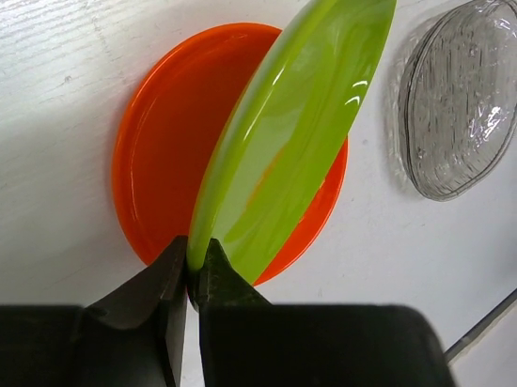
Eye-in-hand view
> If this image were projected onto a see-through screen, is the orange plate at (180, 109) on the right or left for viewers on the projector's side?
Left.
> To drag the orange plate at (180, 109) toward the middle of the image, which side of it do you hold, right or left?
Right.
